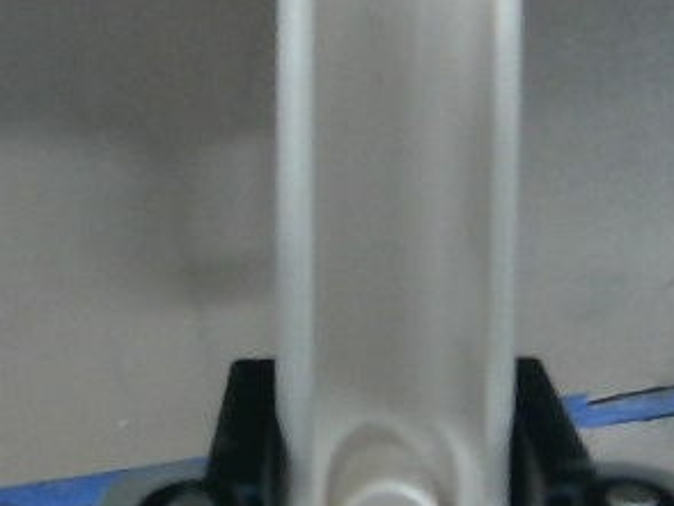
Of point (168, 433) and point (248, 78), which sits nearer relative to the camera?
point (248, 78)

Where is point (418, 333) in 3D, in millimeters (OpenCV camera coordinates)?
(11, 11, 151)

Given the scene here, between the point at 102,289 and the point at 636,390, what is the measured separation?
0.130 metres

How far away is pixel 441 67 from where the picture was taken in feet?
0.478

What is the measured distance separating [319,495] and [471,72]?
2.43 inches

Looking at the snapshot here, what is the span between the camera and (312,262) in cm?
14.5

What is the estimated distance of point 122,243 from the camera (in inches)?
9.18

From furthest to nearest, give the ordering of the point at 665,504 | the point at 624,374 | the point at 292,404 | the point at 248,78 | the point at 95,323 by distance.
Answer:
the point at 624,374
the point at 95,323
the point at 248,78
the point at 292,404
the point at 665,504

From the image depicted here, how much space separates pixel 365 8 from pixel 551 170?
4.01 inches

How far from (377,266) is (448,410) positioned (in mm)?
22

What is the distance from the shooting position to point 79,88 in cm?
21.8

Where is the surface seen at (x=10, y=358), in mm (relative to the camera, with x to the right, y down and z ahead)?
(-74, 24, 242)

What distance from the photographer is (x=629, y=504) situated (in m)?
0.111

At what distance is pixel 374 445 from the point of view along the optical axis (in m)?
0.152

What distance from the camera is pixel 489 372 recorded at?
0.144m

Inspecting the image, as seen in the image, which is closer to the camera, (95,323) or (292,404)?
(292,404)

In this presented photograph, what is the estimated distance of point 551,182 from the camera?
0.238 m

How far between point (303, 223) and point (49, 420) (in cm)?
13.0

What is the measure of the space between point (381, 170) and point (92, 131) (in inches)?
3.71

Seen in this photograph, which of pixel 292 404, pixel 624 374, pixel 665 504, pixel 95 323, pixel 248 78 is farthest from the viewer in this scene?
pixel 624 374

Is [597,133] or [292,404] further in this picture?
[597,133]

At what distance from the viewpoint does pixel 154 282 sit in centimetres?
23.8

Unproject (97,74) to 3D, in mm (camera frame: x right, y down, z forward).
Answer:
(-49, -37, 217)
